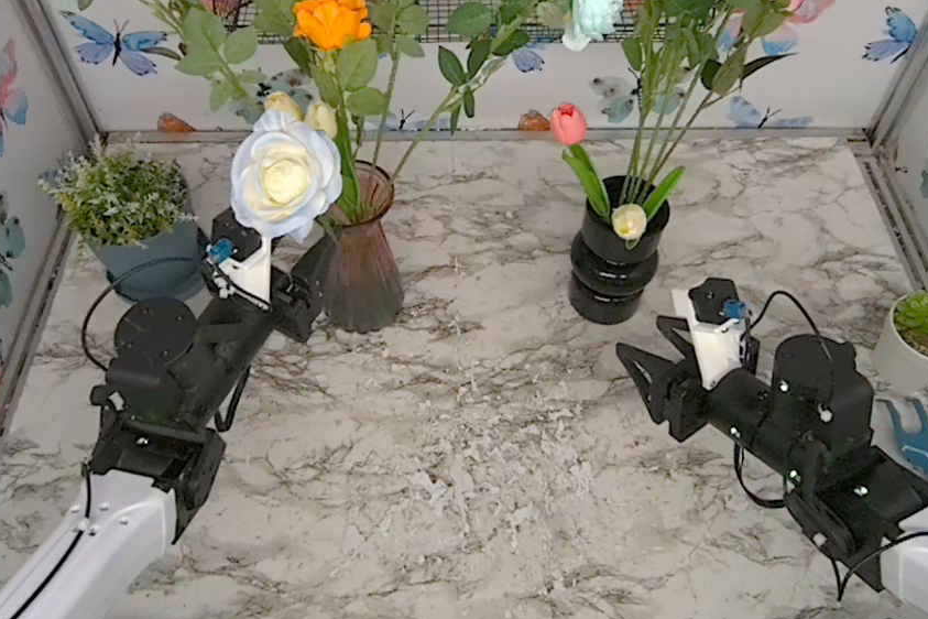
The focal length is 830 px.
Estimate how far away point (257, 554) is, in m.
0.856
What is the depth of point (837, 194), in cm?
116.4
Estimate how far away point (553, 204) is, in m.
1.154
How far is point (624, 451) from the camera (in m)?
0.926
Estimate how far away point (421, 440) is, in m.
0.935
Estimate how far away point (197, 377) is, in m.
0.610
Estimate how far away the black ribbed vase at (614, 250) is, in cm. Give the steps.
Actual size ≈ 9.5 cm
Edges: (574, 237), (653, 262)
Size in the image = √((653 - 574)² + (262 - 237)²) = 83 px
Depth = focal length × actual size / size in the image = 830 × 9.5 / 83 = 95.0 cm
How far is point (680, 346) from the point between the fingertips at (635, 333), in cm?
4.4
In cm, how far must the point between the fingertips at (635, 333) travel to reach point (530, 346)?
22.2
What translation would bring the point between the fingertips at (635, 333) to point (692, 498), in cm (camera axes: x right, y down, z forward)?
8.1, 19.0, 8.7
